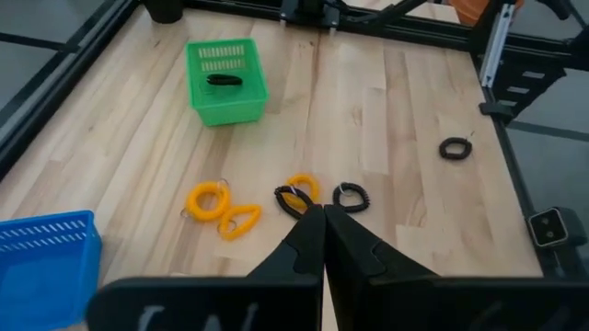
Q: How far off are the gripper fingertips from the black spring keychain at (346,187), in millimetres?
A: The fingertips are 325 millimetres from the black spring keychain at (346,187).
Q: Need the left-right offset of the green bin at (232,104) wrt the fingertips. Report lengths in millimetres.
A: About 105 millimetres to the left.
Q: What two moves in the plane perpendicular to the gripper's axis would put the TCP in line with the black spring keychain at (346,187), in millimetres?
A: The alignment correction needed for the black spring keychain at (346,187) in the gripper's frame is 60 millimetres to the right and 116 millimetres down.
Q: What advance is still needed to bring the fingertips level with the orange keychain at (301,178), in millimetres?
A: 301 millimetres from the fingertips.
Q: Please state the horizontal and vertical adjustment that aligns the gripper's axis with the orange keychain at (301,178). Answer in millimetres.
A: Aligning the claw with the orange keychain at (301,178) in the gripper frame takes 5 millimetres to the left and 105 millimetres down.
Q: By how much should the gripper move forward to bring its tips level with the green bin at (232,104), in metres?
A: Approximately 0.340 metres.
